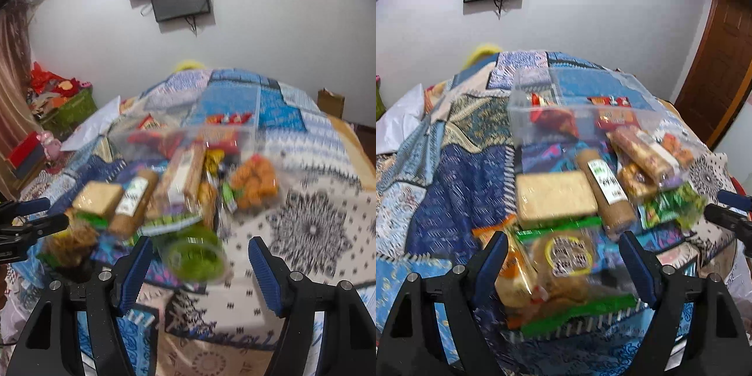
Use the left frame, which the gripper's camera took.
In reality, the orange snack bag located at (253,181) is 0.054m wide.
